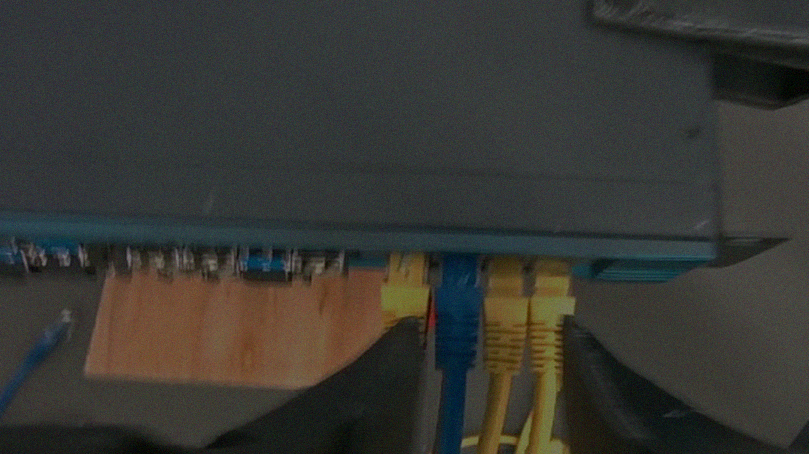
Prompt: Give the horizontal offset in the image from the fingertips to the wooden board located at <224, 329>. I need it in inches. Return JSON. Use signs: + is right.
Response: {"right_in": -7.6}

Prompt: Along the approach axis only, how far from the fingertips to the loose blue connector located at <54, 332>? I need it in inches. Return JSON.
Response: {"estimate_in": 5.7}

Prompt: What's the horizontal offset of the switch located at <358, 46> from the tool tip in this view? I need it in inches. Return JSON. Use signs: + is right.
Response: {"right_in": -1.4}

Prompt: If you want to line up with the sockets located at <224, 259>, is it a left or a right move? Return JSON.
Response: {"estimate": "left"}

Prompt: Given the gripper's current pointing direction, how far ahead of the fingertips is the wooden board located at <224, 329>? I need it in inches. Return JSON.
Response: {"estimate_in": 5.9}

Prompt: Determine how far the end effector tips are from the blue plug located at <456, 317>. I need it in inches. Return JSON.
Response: {"estimate_in": 0.5}

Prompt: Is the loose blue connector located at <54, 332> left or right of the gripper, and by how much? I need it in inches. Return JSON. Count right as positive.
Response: {"right_in": -12.5}

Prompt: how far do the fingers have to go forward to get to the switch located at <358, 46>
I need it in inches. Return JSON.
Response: {"estimate_in": 2.6}

